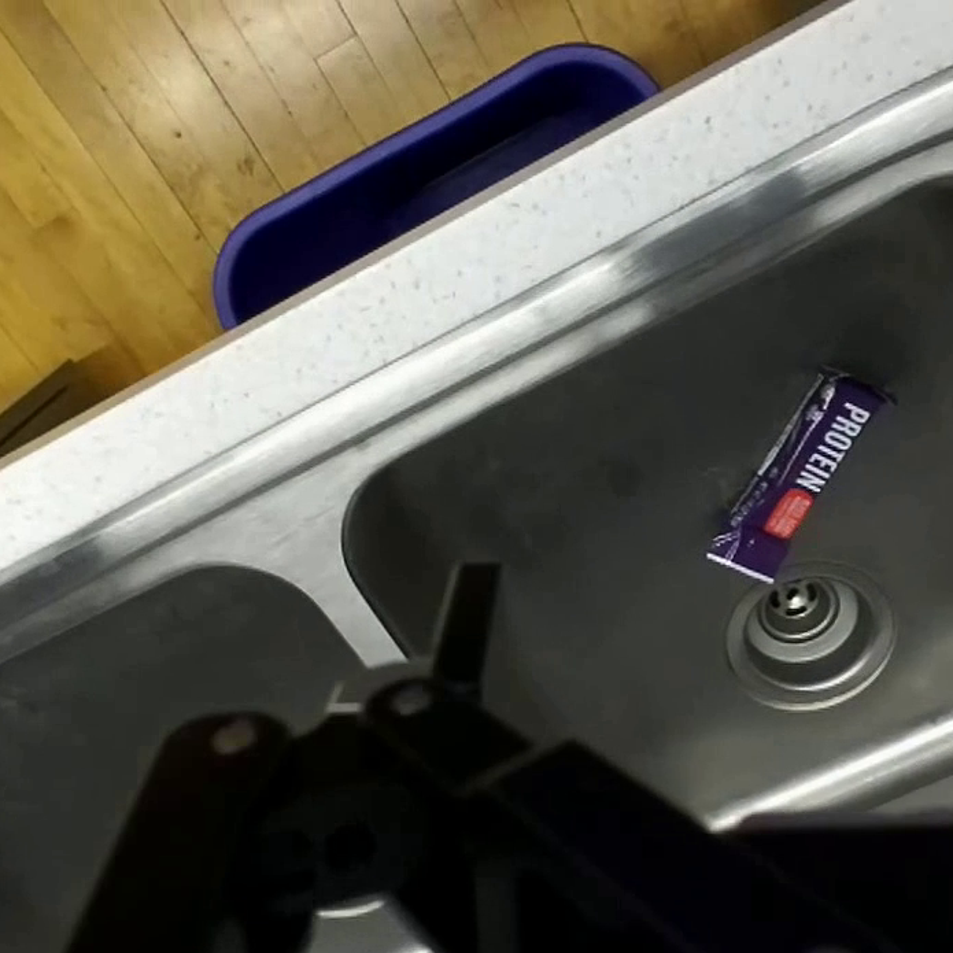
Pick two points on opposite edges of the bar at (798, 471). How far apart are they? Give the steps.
True size ≈ 13.5 cm
Edges: (735, 569), (858, 380)
Size in the image = √((858 - 735)² + (569 - 380)²) = 225 px
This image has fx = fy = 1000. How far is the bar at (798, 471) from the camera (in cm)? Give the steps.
Depth = focal length × true size / size in the image = 1000 × 13.5 / 225 = 60.0 cm
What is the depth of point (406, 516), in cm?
57.5
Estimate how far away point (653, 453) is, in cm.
60.2
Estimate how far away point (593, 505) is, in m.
0.616
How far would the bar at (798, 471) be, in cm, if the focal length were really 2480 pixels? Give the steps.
Depth = focal length × true size / size in the image = 2480 × 13.5 / 225 = 148.8 cm
